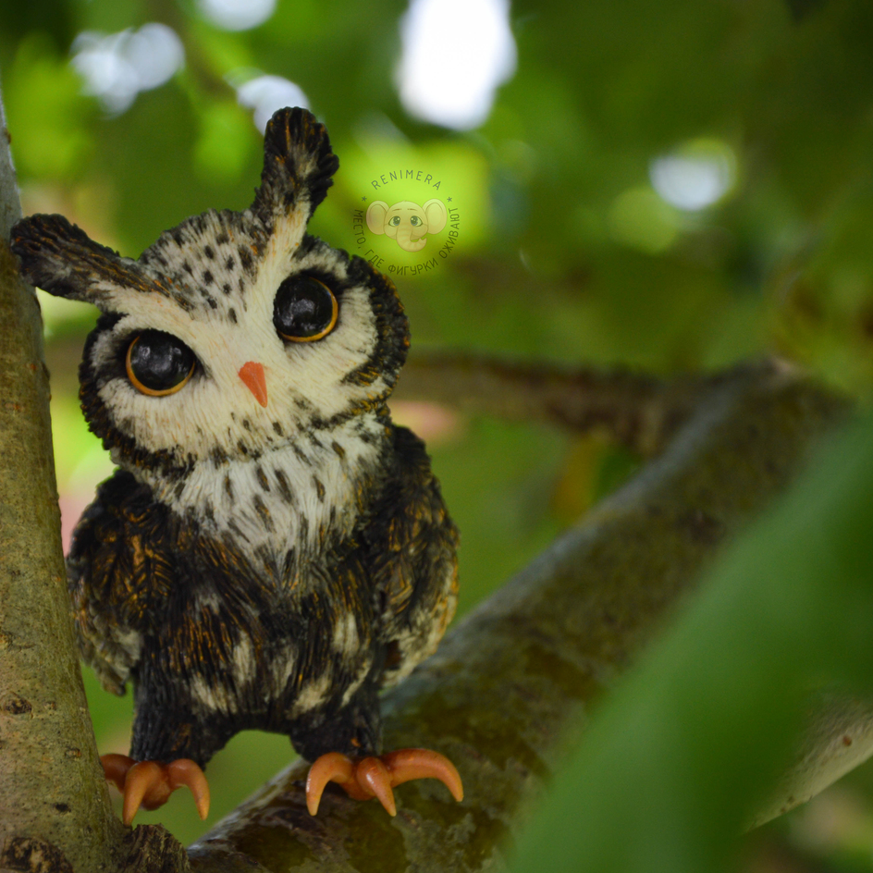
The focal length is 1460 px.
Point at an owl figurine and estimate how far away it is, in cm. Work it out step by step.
Position in the image: (249, 487)
Opposite edges: (273, 120), (313, 813)
Size in pixels = sqrt((313 - 273)**2 + (813 - 120)**2) = 694 px
Real size ~ 10.8 cm
Depth = focal length * real size / size in pixels = 1460 * 10.8 / 694 = 22.7 cm
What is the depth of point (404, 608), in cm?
23.6
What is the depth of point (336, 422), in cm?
22.4
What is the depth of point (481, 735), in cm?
26.3
